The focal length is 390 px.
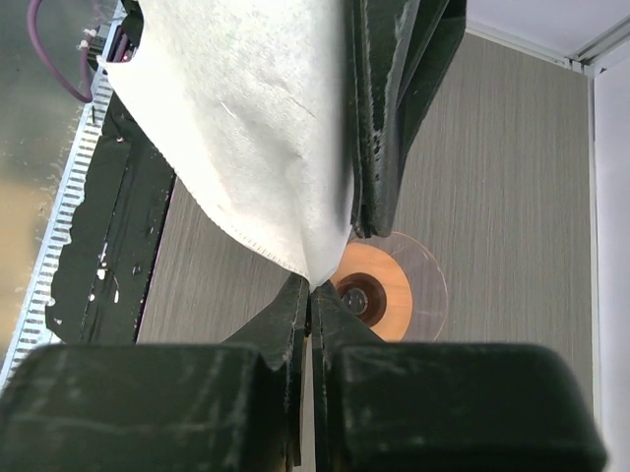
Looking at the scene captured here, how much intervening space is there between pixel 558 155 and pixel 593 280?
0.231 m

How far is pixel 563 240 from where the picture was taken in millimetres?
666

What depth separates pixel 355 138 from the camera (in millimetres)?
102

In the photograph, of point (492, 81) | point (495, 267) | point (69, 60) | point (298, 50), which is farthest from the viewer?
point (492, 81)

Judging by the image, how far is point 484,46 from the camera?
70.2 centimetres

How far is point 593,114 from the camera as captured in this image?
745 millimetres

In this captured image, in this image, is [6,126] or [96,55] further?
[96,55]

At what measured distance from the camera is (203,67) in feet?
0.361

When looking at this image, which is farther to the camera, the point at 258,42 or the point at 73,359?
the point at 258,42

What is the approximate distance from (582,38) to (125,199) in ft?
2.928

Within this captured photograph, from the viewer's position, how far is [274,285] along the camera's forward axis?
0.522 m

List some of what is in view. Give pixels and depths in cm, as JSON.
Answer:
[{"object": "dripper", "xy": [389, 285], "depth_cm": 41.0}]

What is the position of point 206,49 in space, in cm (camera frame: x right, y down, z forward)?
(-3.1, -5.2, 10.6)

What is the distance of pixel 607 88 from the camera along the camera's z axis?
29.17 inches

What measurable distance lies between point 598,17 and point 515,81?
201mm

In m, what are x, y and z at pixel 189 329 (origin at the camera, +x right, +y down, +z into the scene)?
(-0.160, 0.119, 0.485)

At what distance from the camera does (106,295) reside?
0.468m

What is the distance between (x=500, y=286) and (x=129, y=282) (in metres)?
0.546
